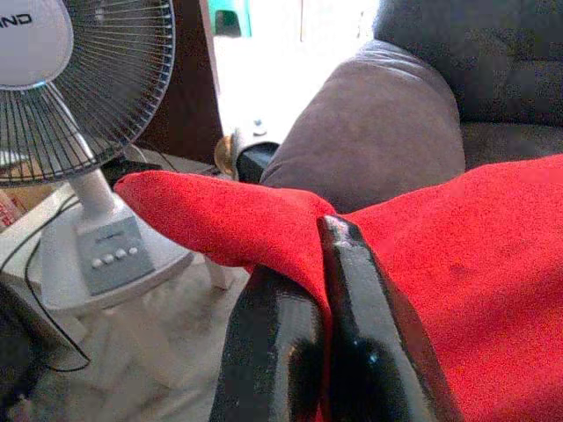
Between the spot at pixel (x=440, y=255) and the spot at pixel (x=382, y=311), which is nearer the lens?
The spot at pixel (x=382, y=311) is nearer.
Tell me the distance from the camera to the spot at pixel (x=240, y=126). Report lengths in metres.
1.066 m or so.
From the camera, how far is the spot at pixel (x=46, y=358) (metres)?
0.833 m, roughly.
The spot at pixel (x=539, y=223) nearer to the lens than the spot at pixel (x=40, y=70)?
Yes
